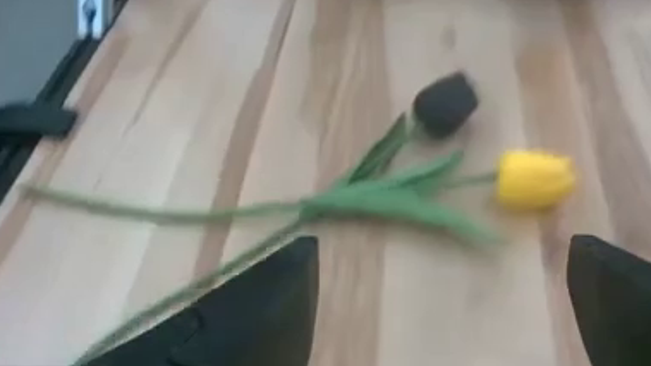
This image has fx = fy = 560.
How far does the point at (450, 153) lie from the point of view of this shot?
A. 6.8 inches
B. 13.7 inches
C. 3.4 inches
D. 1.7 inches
B.
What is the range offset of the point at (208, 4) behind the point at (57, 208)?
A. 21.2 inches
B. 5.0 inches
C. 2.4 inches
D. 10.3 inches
B.
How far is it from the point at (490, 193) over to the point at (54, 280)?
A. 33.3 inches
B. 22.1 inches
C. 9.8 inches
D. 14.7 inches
C.
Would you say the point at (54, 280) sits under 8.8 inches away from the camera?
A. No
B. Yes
A.
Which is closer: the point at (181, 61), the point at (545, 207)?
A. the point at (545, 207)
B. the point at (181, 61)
A.
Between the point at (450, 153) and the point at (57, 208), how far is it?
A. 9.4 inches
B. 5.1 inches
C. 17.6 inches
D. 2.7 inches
A.
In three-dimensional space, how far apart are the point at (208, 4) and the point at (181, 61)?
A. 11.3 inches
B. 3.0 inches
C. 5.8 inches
B.
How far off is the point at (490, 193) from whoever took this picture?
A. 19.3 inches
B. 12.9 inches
B.
